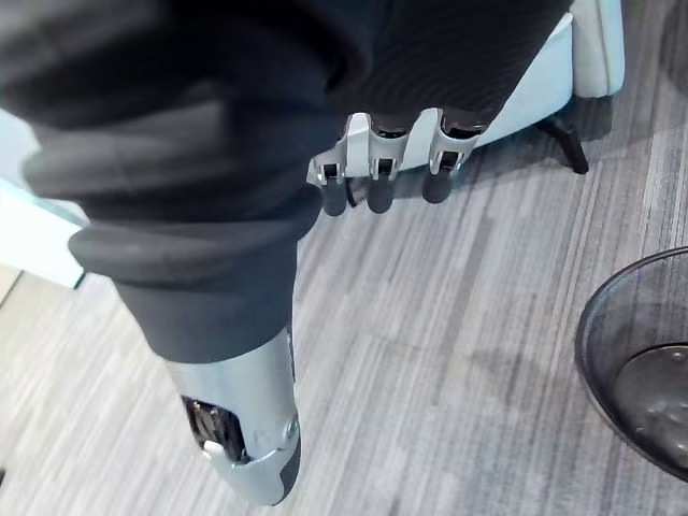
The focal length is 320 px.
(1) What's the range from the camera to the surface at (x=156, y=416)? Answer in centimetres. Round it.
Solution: 114
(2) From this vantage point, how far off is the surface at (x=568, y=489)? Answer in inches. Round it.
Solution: 18
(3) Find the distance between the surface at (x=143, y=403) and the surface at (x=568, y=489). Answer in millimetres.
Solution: 1327
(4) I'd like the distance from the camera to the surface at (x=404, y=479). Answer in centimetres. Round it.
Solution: 59
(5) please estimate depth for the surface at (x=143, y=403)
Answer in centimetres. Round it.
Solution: 124
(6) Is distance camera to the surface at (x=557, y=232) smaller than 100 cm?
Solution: yes
